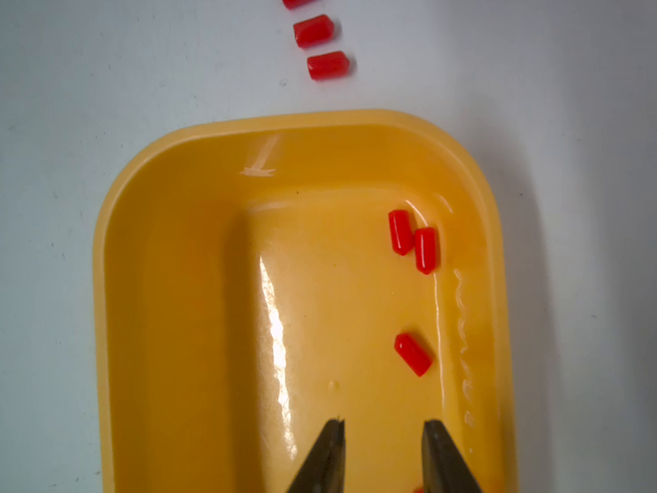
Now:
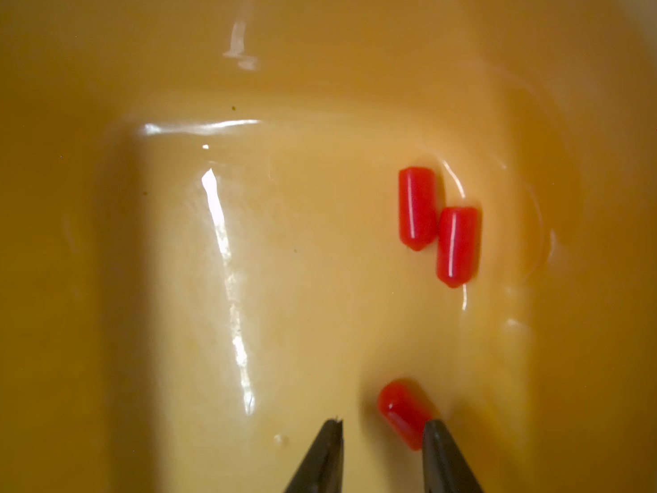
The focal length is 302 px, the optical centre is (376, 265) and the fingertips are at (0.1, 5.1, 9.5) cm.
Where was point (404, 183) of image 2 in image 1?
[391, 219]
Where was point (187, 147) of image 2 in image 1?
[273, 215]
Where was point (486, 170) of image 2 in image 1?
[435, 206]
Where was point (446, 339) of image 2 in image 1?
[428, 305]
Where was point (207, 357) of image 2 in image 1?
[287, 336]
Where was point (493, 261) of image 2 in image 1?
[446, 256]
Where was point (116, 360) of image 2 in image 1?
[235, 342]
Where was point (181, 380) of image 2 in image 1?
[272, 351]
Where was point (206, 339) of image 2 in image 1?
[286, 324]
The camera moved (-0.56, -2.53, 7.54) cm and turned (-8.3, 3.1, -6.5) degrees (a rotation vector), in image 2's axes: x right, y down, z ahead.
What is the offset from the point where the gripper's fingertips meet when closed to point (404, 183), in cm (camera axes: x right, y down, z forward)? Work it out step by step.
In image 1: (391, 219)
Lens distortion: small
With the camera's turn undone = (391, 219) rotated by (8.3, -3.1, 6.5) degrees = (383, 174)
Disparity in x = 383 - 404 = -21 px
Pixels from centre = 383 - 376 = 7 px
Depth = (focal length * move right - pixels from centre * move ahead) / disparity = (302 * (-0.56) - 7 * 7.54) / (-21) = (-169.12 - 52.78) / (-21) = -221.9 / (-21) = 10.6 cm
Right of the camera ~ 1.0 cm
Down from the camera ~ -2.7 cm
Offset = (right, down, depth) - fingertips = (1.0, -2.7, 10.6) - (0.1, 5.1, 9.5) = (0.9, -7.8, 1.1) cm
If I closed now, would that point be between the fingertips? no
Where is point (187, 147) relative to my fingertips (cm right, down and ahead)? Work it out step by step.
In image 1: (273, 215)
Lens distortion: small
With the camera's turn undone = (273, 215) rotated by (8.3, -3.1, 6.5) degrees = (259, 154)
Disparity in x = 259 - 187 = 72 px
Pixels from centre = 259 - 376 = -117 px
Depth = (focal length * move right - pixels from centre * move ahead) / disparity = (302 * (-0.56) - (-117) * 7.54) / 72 = (-169.12 - (-882.18)) / 72 = 713.06 / 72 = 9.9 cm
Right of the camera ~ -6.2 cm
Down from the camera ~ -3.6 cm
Offset = (right, down, depth) - fingertips = (-6.2, -3.6, 9.9) - (0.1, 5.1, 9.5) = (-6.3, -8.7, 0.4) cm
If I closed now, would that point be between the fingertips? no
